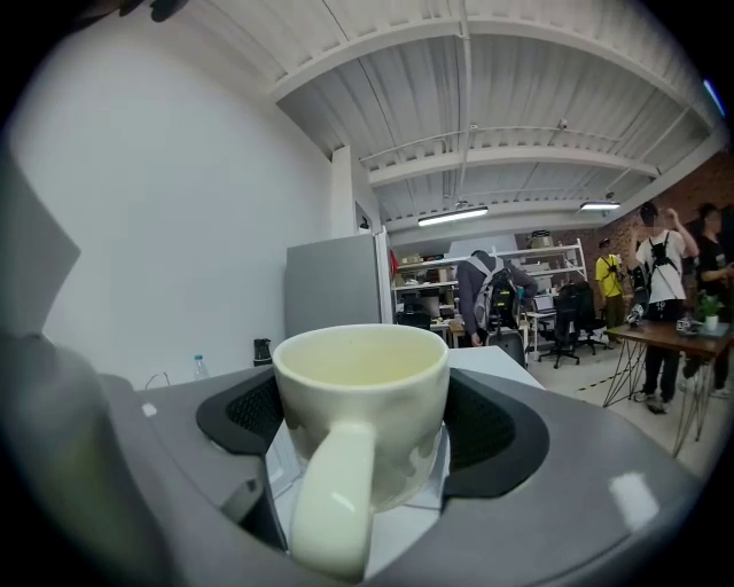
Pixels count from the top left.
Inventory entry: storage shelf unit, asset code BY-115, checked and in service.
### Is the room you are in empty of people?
No, there are several people in the background.

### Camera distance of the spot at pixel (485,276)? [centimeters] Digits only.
109.6

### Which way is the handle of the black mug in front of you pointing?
Toward you, but the mug is cream-coloured.

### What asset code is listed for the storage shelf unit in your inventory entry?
The asset code listed is BY-115.

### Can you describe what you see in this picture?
A mug sits close up at the gripper in a workshop-like room with a white ceiling, shelves, desks and several people in the background.

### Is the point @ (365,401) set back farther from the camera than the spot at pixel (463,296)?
no

